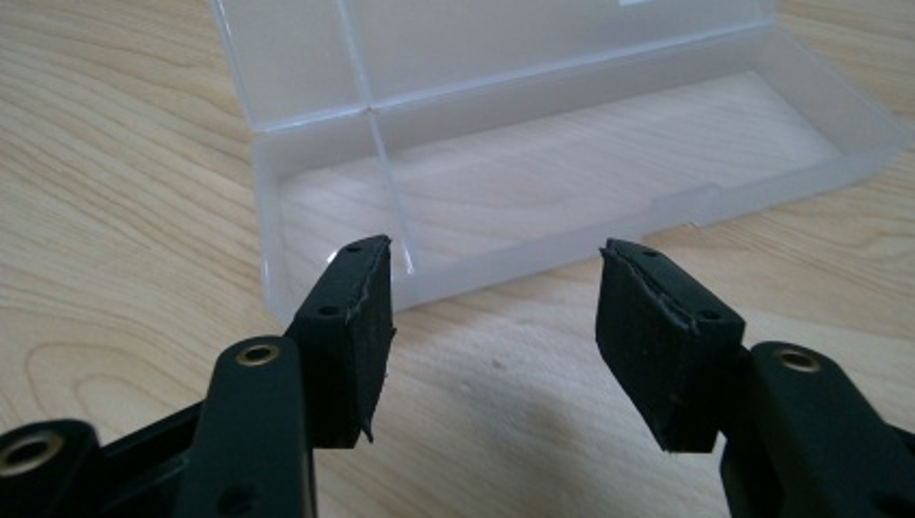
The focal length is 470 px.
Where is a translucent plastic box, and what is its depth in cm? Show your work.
Position in the image: (562, 162)
Opposite edges: (255, 160), (876, 101)
Size in the image = √((876 − 255)² + (160 − 101)²) = 624 px
Real size ≈ 24.7 cm
Distance from the camera = focal length × real size ÷ size in the image = 470 × 24.7 ÷ 624 = 18.6 cm
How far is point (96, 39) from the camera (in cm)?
23.2
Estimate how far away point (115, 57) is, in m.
0.223
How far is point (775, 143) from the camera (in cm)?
17.9
